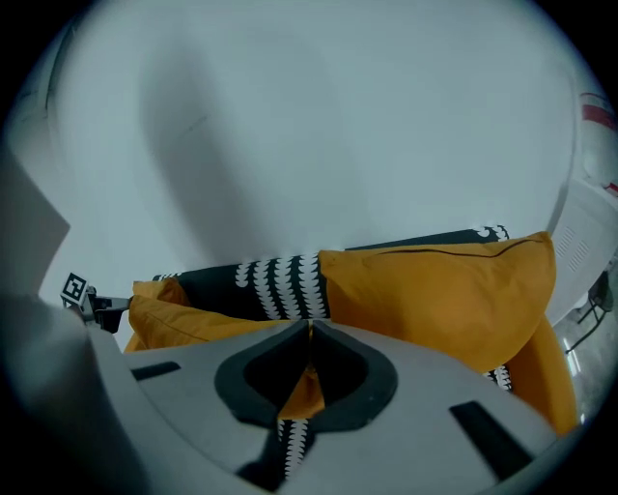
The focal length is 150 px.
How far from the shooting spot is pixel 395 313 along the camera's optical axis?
0.159 meters

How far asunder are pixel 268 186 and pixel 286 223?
0.091 m

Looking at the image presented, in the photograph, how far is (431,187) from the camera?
0.237m

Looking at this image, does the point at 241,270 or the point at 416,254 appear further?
the point at 241,270

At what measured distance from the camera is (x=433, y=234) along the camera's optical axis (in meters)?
0.294

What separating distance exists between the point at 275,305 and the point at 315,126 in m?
0.422

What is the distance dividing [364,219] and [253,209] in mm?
248

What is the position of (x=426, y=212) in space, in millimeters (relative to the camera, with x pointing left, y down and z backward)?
(-255, -79, -269)

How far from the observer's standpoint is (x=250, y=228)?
345mm

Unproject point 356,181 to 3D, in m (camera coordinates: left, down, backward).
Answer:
(-0.087, -0.127, -0.257)

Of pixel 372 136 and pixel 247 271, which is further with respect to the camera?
pixel 247 271

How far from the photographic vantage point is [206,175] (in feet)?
0.887

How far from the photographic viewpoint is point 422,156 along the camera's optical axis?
207 mm

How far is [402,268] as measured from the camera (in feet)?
0.590

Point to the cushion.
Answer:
(183, 319)

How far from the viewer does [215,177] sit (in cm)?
27.3

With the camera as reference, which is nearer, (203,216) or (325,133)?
(325,133)

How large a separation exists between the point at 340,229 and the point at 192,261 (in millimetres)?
516
